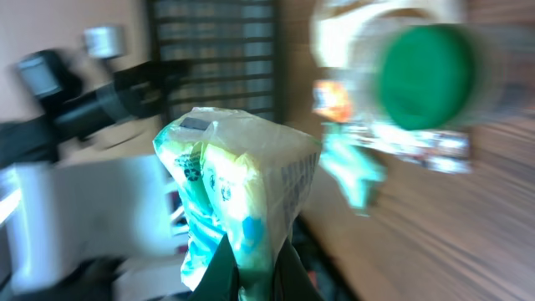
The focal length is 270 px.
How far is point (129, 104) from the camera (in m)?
0.37
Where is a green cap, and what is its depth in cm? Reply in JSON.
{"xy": [426, 80], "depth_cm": 15.7}
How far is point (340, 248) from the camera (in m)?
0.45
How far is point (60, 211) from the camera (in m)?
0.41
